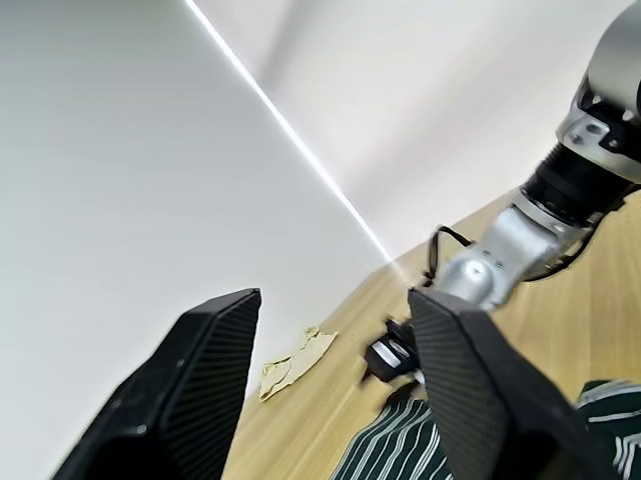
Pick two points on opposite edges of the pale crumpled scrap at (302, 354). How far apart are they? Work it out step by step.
Actual span ≈ 20.7 cm
Opposite edges: (259, 390), (327, 334)
Apparent span = sqrt((327 - 259)^2 + (390 - 334)^2) = 88 px
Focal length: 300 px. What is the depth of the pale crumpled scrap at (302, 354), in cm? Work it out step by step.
Depth = focal length * actual span / apparent span = 300 * 20.7 / 88 = 70.6 cm
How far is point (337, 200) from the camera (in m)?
1.025
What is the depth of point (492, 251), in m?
0.270
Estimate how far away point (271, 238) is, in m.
0.865
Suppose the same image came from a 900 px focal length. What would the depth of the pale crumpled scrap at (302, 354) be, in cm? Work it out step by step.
Depth = focal length * actual span / apparent span = 900 * 20.7 / 88 = 211.7 cm
